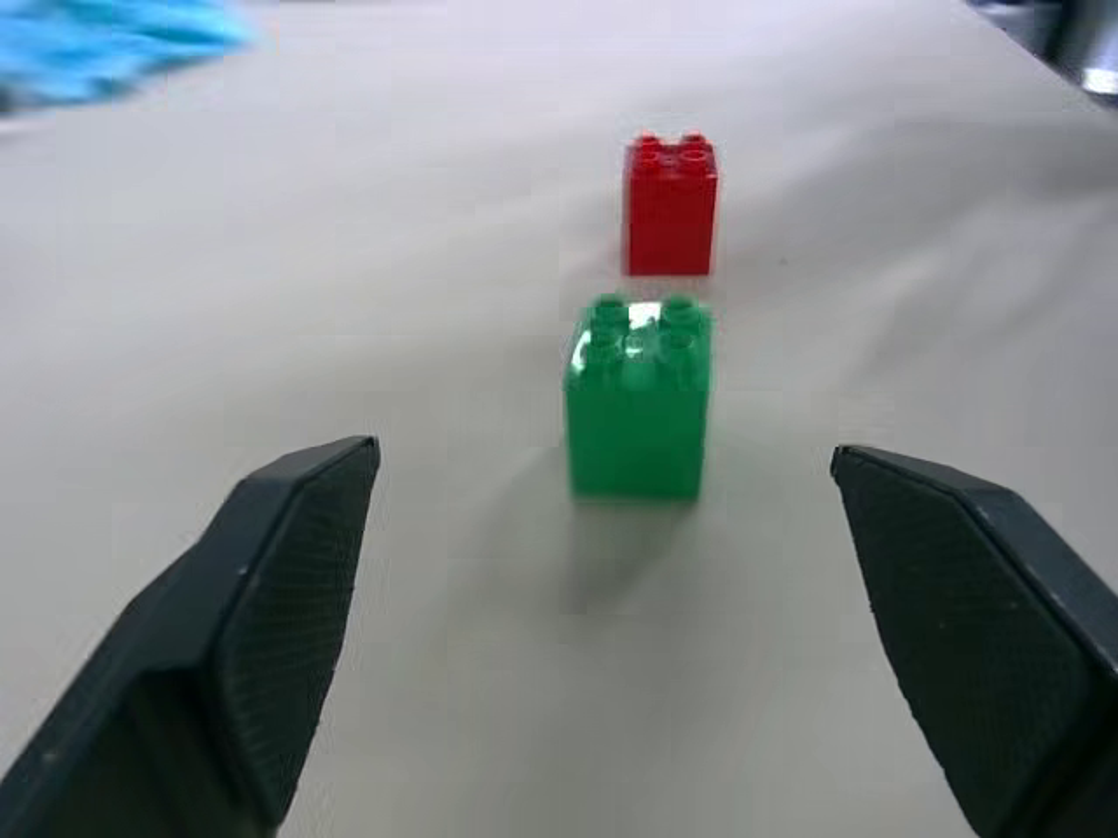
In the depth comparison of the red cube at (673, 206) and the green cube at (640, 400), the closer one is the green cube.
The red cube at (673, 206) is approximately 3.2 centimetres in width.
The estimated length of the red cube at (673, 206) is 5.1 centimetres.
